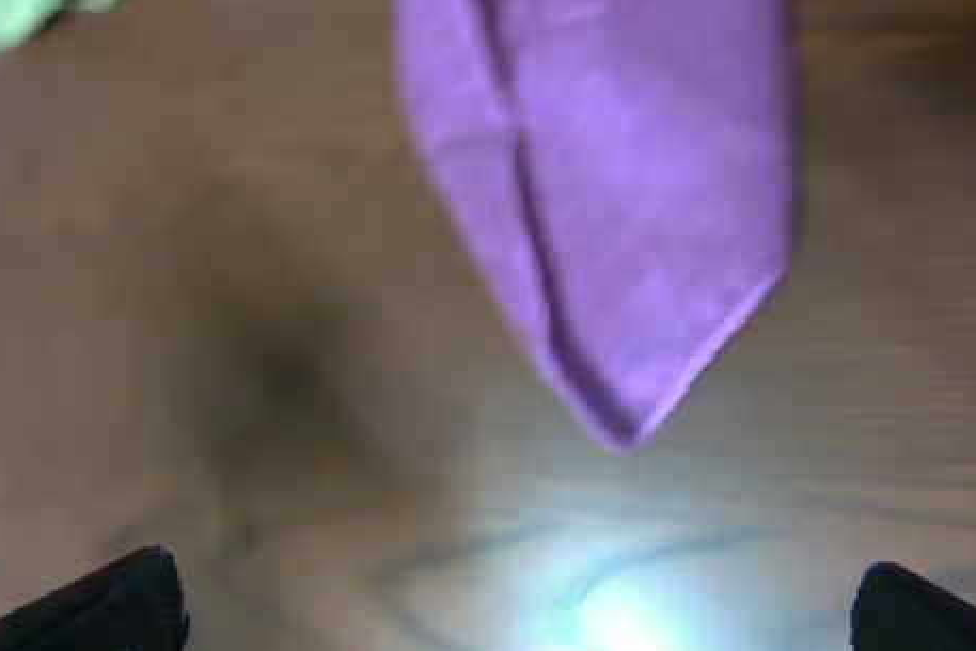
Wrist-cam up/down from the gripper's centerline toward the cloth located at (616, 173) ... Up.
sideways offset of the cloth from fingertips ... Right: 4.2 cm.
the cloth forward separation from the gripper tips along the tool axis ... 22.5 cm.
